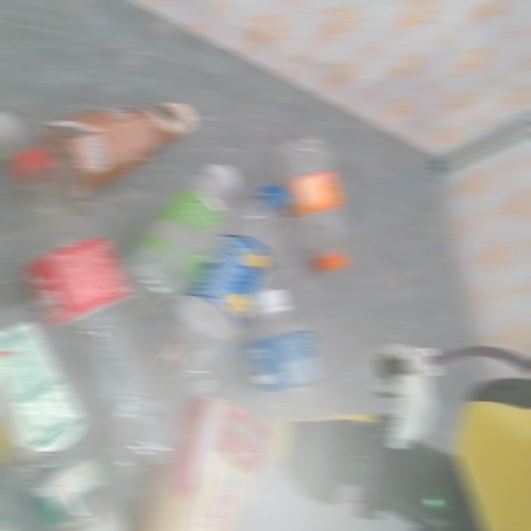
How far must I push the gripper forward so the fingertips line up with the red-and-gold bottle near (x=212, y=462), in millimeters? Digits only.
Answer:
154
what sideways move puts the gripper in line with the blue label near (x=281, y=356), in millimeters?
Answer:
right 45
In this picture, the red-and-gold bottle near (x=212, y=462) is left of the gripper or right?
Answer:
left
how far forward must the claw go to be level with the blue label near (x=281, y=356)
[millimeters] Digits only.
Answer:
248
